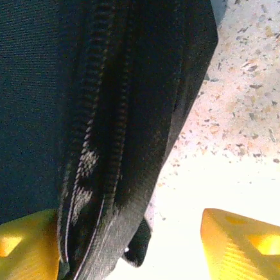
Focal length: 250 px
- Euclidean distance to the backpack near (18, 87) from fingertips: 119 mm
